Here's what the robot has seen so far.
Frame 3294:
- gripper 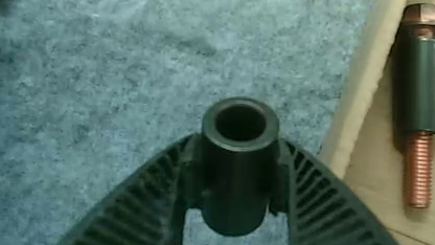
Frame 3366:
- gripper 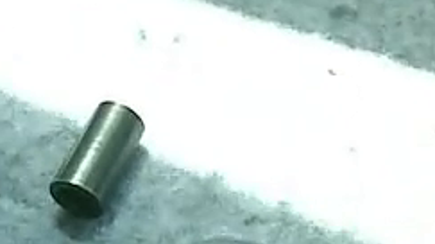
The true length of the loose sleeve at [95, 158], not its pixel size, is 3.7cm.
